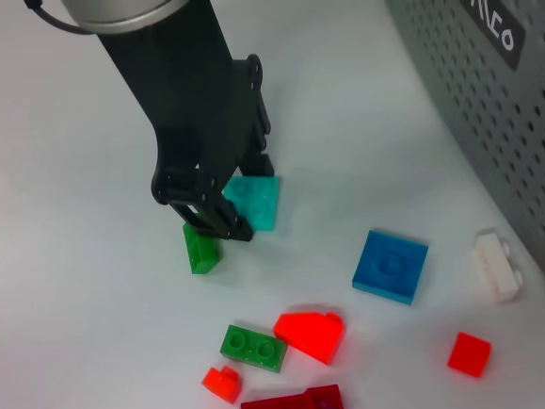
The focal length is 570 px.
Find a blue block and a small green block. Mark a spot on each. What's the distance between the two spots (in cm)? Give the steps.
Blue block: at (392, 261), depth ~ 30.1 cm
Small green block: at (246, 346), depth ~ 29.4 cm
Difference across the image ~ 8.8 cm
Depth difference = 30.1 - 29.4 = 0.7 cm
Total distance = sqrt(difference across the image**2 + depth difference**2) = sqrt(8.8**2 + 0.7**2) = 8.8 cm
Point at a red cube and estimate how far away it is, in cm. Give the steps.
Pixel: (469, 357)
Edge pixels: (463, 372), (476, 337)
Size in pixels = sqrt((476 - 463)**2 + (372 - 337)**2) = 37 px
Actual size ~ 1.8 cm
Distance = focal length * actual size / size in pixels = 570 * 1.8 / 37 = 27.7 cm
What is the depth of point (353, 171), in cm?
34.0
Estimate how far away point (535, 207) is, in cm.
26.6
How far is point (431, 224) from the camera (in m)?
0.317
